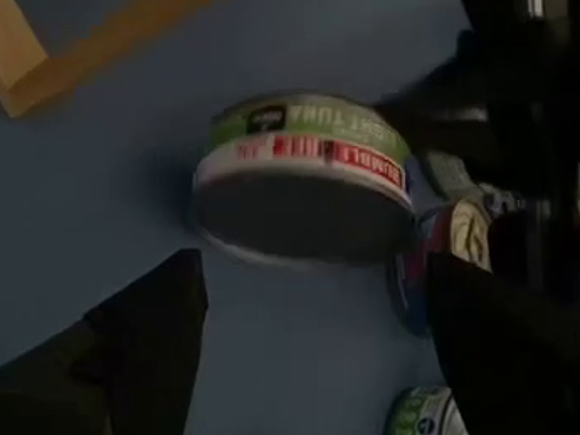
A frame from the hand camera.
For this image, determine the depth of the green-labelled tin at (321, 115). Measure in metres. 0.190
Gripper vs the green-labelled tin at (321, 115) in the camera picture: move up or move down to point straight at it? up
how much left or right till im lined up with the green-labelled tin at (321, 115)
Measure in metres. 0.008 right
